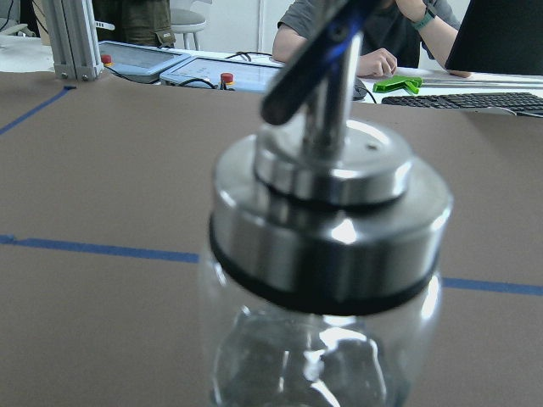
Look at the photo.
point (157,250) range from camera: 12 in
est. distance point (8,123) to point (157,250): 13 in
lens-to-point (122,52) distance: 43 in
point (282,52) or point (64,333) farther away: point (282,52)
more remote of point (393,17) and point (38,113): point (393,17)
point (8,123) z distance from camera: 19 in
